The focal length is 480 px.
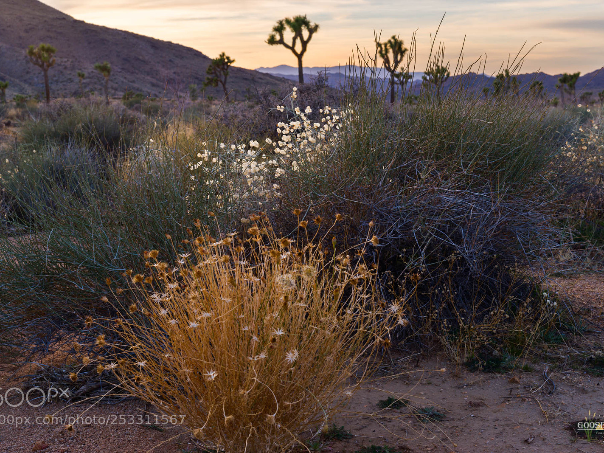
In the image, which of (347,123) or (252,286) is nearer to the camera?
(252,286)

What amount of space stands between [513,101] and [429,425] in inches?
141

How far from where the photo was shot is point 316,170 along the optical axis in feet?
13.9

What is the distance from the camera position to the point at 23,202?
12.6ft

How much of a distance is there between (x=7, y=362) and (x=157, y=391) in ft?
5.94

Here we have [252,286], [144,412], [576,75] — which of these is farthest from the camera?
[576,75]

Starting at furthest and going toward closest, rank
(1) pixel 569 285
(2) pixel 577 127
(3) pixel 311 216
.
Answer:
(2) pixel 577 127, (1) pixel 569 285, (3) pixel 311 216

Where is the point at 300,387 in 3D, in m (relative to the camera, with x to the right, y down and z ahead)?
(-0.01, 0.77, 2.32)

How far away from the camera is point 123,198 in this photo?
12.3ft

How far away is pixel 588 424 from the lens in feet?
9.34

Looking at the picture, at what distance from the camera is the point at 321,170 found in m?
4.13

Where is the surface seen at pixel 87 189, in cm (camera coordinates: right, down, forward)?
(-175, -30, 395)

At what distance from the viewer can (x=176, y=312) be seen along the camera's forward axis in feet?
7.75

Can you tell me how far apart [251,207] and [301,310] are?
2.43 metres

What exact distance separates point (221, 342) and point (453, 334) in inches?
94.4

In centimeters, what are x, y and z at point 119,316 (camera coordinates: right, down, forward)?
(-129, 63, 342)

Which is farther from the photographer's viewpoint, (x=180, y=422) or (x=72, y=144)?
(x=72, y=144)

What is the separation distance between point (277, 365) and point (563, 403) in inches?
84.4

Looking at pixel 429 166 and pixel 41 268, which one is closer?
pixel 41 268

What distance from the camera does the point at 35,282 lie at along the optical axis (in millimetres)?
3506

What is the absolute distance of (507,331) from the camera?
391cm

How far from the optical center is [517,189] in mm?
4254

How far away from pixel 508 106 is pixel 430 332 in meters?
2.36
